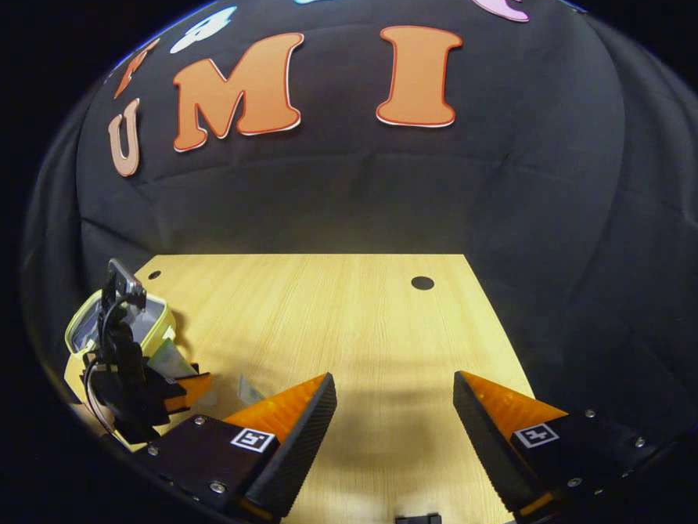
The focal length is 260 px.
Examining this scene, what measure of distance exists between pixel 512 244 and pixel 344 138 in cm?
53.4

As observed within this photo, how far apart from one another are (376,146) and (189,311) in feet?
1.96

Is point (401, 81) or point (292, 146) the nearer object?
point (401, 81)

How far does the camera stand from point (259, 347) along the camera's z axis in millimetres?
416

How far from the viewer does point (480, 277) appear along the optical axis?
69.3 centimetres

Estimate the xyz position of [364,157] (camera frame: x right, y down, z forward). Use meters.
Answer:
(0.026, -0.255, 0.500)

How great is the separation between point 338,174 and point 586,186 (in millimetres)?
598

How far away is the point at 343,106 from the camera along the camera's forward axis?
422 mm

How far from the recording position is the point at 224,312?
506 mm

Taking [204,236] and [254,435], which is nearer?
[254,435]

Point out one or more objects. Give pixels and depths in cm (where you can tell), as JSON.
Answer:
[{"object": "suitcase", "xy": [151, 323]}, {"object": "table", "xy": [354, 330], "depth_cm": 44.4}]

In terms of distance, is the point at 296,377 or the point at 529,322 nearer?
the point at 296,377

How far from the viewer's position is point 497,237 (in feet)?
1.95

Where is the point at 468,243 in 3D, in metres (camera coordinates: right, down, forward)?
(0.320, -0.060, 0.627)

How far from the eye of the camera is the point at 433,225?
60.2 centimetres

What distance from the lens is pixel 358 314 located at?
0.48 metres

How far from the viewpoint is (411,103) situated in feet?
1.32

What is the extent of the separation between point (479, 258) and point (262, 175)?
626 millimetres
